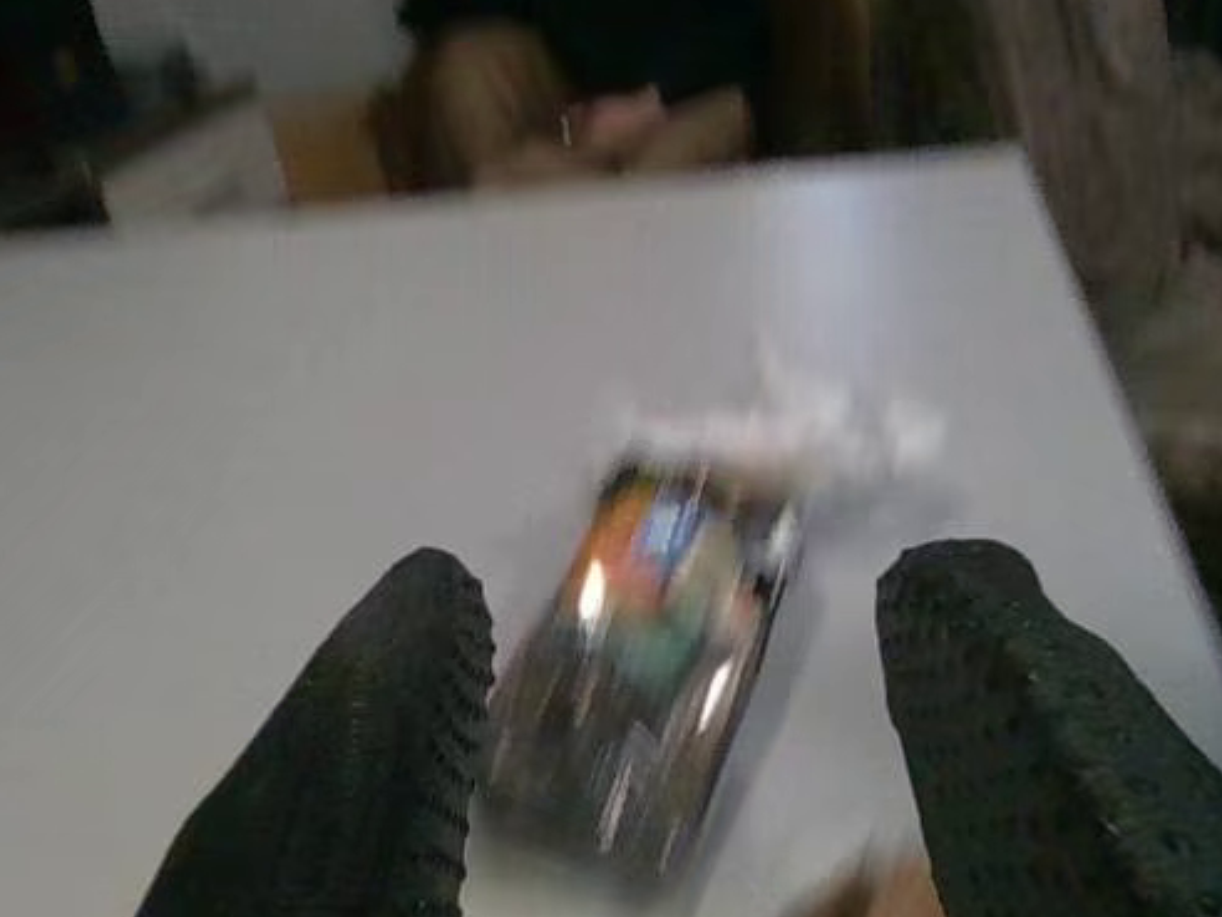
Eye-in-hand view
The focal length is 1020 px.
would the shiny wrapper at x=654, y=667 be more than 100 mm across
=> nope
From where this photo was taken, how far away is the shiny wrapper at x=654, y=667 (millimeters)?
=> 229
